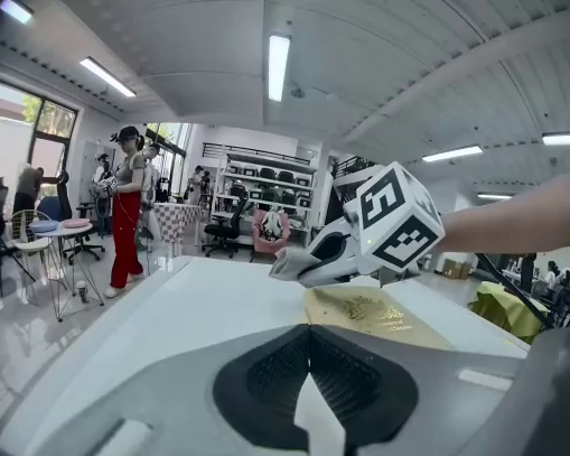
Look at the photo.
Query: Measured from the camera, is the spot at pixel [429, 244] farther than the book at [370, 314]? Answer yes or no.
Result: no
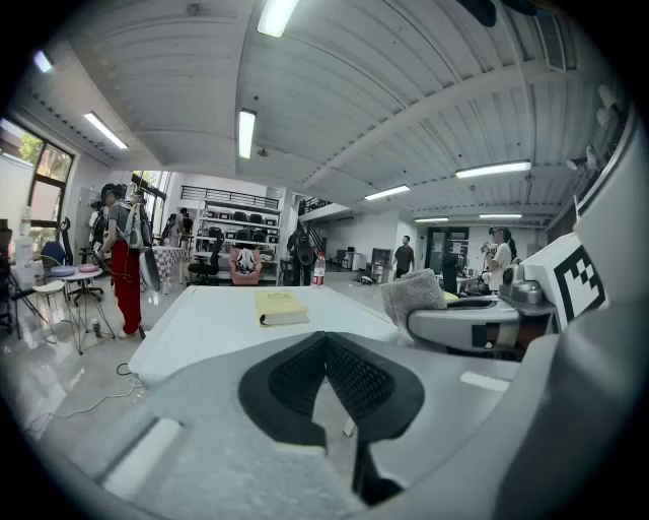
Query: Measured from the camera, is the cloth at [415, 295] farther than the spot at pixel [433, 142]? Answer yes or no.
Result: no
